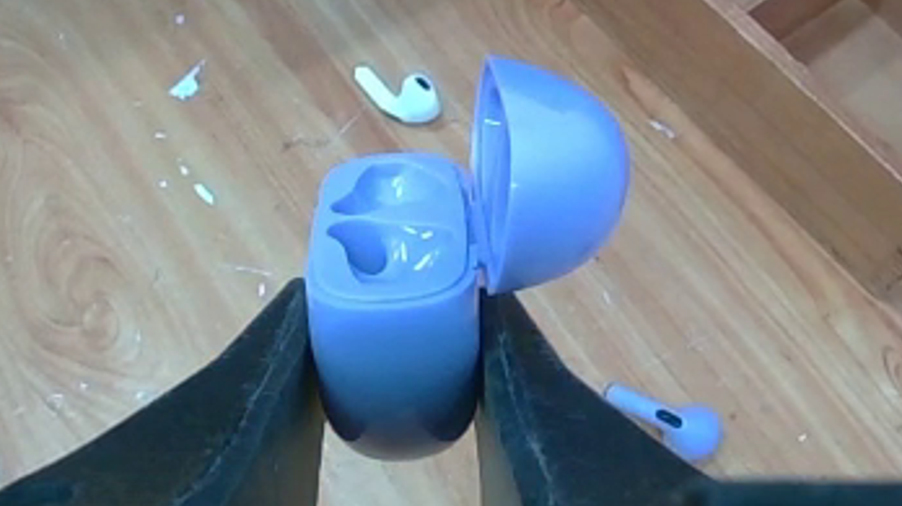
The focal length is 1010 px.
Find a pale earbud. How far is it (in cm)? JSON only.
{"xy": [416, 105], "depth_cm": 32.9}
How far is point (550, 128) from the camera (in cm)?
11.5
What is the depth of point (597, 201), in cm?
11.6
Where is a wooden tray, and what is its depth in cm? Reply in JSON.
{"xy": [882, 48], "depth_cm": 36.1}
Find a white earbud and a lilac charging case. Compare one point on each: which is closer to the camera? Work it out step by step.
White earbud: pixel (693, 432), depth ≈ 27.8 cm
Lilac charging case: pixel (416, 234), depth ≈ 12.2 cm
Depths: 12.2 < 27.8
Answer: lilac charging case
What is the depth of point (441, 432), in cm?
12.2
